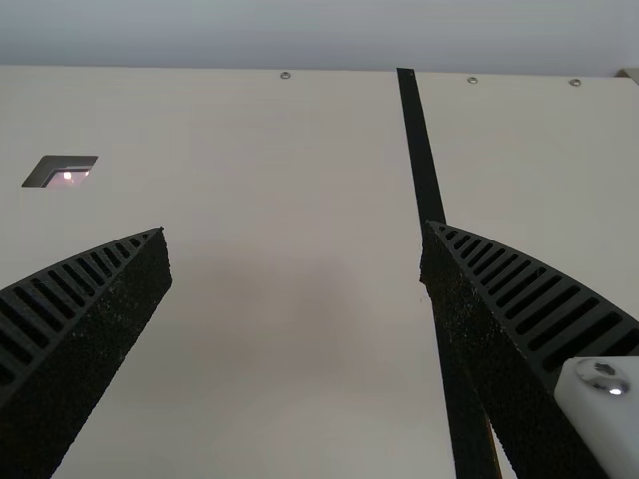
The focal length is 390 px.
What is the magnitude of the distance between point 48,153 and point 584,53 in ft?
2.328

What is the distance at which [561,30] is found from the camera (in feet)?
1.744

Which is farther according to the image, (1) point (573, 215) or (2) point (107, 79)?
(2) point (107, 79)

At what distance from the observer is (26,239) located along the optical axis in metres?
0.357

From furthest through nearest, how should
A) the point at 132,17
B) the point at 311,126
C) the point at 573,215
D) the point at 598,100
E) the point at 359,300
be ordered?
1. the point at 132,17
2. the point at 598,100
3. the point at 311,126
4. the point at 573,215
5. the point at 359,300

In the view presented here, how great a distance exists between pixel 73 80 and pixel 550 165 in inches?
24.04

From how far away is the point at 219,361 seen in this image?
288 mm

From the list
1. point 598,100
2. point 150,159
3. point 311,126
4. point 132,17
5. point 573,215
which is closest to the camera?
point 573,215

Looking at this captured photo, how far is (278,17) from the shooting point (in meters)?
0.537

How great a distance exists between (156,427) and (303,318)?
0.125 m

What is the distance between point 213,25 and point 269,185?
0.992 ft

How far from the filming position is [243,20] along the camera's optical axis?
54.2 centimetres

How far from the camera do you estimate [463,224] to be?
1.219 ft

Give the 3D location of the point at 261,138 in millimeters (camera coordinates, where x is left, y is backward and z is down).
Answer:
(68, -449, -115)

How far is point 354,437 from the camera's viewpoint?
0.838ft

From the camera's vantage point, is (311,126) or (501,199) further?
(311,126)

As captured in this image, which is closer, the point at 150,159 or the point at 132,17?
the point at 150,159

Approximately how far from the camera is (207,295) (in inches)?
12.66

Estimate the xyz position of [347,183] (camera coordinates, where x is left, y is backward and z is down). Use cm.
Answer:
(-2.8, -40.4, -5.7)

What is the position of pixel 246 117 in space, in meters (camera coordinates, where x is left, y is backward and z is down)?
(0.090, -0.473, -0.147)

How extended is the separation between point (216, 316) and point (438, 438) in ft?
0.600

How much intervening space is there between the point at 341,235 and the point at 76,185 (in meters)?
0.281

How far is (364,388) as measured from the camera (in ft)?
0.904
